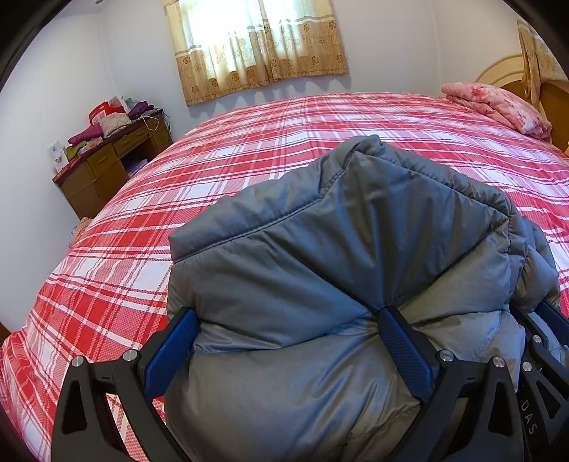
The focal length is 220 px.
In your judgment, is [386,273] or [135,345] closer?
[386,273]

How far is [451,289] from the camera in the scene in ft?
0.293

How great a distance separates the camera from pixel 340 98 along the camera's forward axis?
2.521 feet

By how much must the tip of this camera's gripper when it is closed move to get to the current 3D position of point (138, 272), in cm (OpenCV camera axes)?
(-17.8, 0.0, 8.9)

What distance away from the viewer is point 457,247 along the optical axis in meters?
0.092

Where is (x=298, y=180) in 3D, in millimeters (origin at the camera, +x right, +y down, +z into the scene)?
(6, -29, 98)

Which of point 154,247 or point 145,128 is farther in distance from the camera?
point 145,128

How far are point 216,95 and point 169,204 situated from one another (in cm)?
191.6

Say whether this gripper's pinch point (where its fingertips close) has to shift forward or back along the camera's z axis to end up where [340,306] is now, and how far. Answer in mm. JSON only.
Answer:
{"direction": "back", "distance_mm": 34}

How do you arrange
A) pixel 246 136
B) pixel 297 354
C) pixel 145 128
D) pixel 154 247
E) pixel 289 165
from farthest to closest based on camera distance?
1. pixel 145 128
2. pixel 246 136
3. pixel 289 165
4. pixel 154 247
5. pixel 297 354

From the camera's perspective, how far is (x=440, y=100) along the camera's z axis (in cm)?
69.4

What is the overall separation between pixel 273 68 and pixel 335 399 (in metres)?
2.007

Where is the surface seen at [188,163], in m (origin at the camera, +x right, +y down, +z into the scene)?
(-0.226, -0.187, 0.449)

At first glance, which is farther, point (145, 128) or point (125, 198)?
point (145, 128)

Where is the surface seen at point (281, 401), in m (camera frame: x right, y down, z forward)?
(-0.002, 0.063, 0.071)

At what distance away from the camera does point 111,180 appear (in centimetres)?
120.8

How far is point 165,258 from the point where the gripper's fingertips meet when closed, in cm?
17.3

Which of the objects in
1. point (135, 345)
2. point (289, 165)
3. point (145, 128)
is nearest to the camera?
point (135, 345)

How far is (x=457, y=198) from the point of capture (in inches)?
3.50

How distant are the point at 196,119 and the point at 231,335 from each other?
2376 mm

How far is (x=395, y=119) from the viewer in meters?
0.448

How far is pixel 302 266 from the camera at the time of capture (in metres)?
0.093

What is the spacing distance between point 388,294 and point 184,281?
100 mm

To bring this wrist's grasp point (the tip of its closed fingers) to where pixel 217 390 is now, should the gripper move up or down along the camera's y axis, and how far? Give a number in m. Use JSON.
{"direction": "down", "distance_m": 0.029}

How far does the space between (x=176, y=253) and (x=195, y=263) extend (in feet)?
0.040

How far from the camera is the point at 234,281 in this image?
0.302ft

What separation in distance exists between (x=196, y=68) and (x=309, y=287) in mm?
2275
